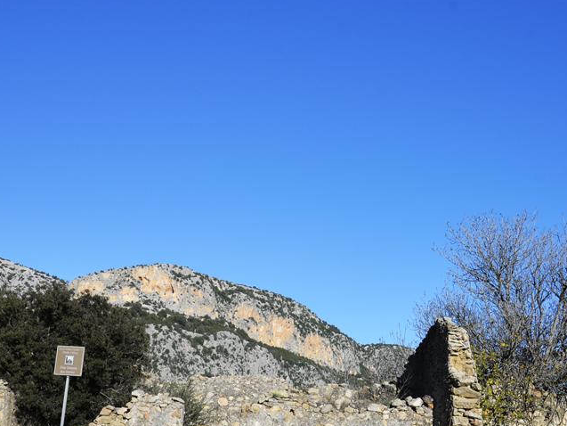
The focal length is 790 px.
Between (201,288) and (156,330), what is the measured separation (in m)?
17.3

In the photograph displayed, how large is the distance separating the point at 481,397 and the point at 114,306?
49.7ft

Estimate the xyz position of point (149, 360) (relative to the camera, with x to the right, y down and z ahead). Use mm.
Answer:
(-4802, 5366, 28816)

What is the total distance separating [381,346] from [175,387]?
39.5 m

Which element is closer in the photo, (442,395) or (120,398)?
(442,395)

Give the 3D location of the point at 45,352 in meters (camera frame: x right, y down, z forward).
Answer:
(-7.23, 4.33, 24.81)

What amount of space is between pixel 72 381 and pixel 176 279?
140 ft

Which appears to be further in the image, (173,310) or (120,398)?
(173,310)

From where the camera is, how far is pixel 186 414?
57.0 feet

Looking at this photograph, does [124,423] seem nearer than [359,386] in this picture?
Yes

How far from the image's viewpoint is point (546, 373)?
61.2ft

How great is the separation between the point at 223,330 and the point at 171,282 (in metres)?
10.7

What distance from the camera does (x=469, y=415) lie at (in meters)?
14.6

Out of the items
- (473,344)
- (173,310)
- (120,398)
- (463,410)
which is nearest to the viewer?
(463,410)

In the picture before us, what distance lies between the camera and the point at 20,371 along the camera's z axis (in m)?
24.1

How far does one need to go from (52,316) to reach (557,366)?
1591cm

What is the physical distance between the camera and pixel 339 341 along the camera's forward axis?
70319 millimetres

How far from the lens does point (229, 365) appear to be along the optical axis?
52057 mm

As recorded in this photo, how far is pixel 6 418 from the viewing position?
16452mm

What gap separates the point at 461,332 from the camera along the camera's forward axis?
15.8 meters

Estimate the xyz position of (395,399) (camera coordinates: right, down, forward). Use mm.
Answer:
(2312, 3849, 15910)

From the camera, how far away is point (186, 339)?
2064 inches

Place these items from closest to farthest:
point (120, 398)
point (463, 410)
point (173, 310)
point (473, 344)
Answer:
1. point (463, 410)
2. point (473, 344)
3. point (120, 398)
4. point (173, 310)
